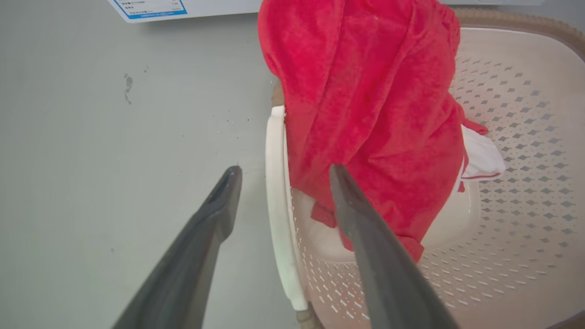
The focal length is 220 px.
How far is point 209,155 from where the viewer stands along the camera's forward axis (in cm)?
30.6

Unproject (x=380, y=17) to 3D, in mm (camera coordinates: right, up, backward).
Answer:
(60, 96, -152)

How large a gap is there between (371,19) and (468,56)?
0.13 m

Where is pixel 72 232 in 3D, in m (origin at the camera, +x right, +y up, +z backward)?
(-0.294, -0.100, -0.286)

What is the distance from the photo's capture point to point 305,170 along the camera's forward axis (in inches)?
8.60

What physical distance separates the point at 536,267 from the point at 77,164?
1.870 ft

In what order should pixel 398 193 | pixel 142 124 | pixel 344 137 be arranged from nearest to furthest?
pixel 344 137 < pixel 398 193 < pixel 142 124

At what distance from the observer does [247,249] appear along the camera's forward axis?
0.960 feet

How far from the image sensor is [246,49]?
32.3cm

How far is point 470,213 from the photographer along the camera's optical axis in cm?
31.2

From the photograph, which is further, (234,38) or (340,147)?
(234,38)

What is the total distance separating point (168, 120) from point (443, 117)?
1.103 ft

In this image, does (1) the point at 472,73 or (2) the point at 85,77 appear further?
(2) the point at 85,77

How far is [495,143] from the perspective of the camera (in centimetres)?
28.2

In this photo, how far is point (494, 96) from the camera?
0.25m

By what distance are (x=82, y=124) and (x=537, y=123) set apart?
569 millimetres

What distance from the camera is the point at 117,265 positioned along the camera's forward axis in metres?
0.28

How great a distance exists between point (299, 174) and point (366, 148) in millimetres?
71

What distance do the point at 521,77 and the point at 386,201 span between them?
0.19m

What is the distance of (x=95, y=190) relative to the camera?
29.5 cm

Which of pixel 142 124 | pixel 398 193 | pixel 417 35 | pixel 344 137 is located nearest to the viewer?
pixel 417 35

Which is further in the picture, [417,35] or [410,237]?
[410,237]

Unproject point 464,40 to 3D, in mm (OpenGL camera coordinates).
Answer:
(155, 106, -196)
